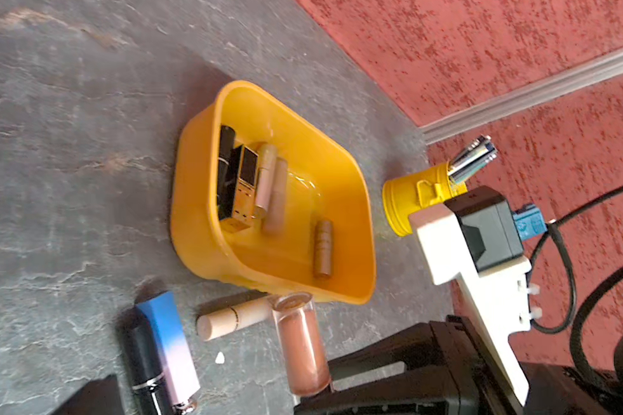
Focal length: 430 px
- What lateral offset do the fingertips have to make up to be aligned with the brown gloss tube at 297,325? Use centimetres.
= 1.4 left
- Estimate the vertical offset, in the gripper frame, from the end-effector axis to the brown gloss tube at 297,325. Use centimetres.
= 8.3 down
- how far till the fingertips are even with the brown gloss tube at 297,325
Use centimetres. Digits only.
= 9.6
